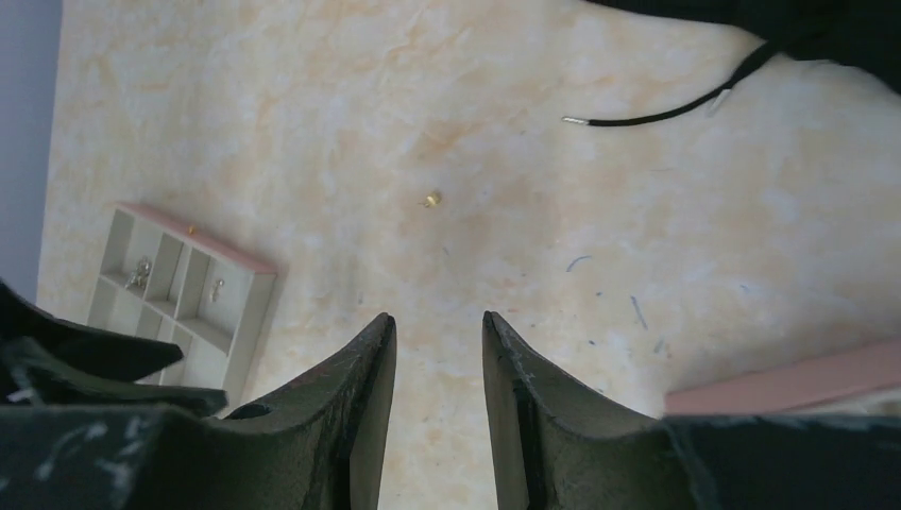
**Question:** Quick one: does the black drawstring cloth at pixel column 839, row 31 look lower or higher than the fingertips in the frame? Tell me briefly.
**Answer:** In the frame, the black drawstring cloth at pixel column 839, row 31 appears higher than the fingertips.

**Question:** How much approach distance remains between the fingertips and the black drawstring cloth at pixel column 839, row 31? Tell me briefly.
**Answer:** 16.7 centimeters ahead.

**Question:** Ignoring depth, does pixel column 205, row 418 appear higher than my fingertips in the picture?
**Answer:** No.

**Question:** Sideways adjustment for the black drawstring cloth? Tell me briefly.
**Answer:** Should be 21.1 centimeters to the right.

